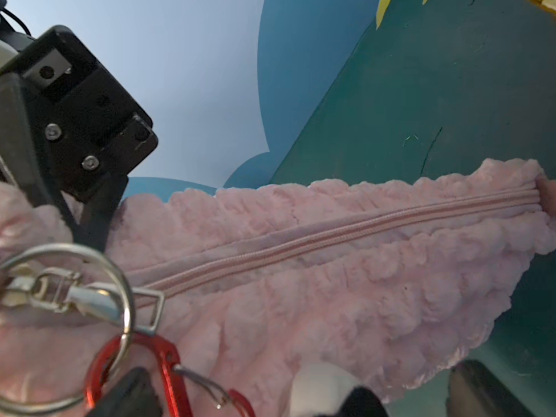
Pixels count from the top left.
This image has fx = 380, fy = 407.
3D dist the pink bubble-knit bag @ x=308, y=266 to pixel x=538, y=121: 30.6 centimetres
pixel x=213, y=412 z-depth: 13.9 centimetres
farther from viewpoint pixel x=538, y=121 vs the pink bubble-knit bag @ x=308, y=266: pixel x=538, y=121
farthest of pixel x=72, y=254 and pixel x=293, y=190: pixel x=293, y=190
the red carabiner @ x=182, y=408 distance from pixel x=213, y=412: 1.6 centimetres
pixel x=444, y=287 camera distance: 18.8 centimetres
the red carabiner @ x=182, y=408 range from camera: 12.6 centimetres
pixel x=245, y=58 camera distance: 70.7 centimetres
